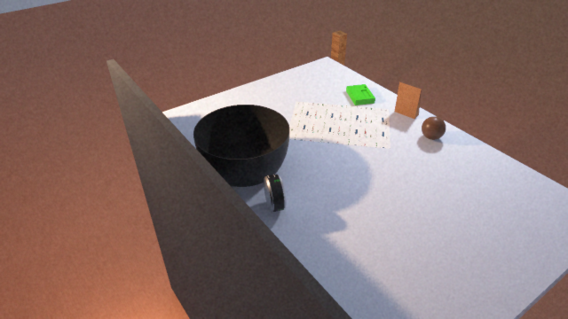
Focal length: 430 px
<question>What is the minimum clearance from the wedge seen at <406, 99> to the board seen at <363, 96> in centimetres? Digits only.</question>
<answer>7.2</answer>
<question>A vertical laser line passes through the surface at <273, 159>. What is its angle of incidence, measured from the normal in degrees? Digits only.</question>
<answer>85</answer>
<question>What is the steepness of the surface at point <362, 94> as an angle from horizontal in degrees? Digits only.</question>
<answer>4</answer>
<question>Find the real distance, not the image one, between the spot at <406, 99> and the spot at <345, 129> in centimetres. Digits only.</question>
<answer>21.2</answer>
